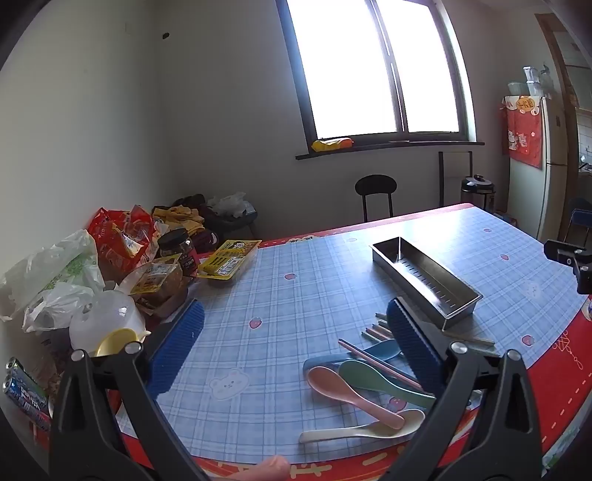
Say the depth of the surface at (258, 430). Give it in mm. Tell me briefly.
About 213 millimeters from the camera.

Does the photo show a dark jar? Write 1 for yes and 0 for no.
1

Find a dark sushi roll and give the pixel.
I don't see the dark sushi roll anywhere in the frame.

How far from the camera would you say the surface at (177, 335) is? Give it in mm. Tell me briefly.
The surface at (177, 335) sits about 81 millimeters away.

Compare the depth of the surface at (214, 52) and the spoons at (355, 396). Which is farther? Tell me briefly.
The surface at (214, 52).

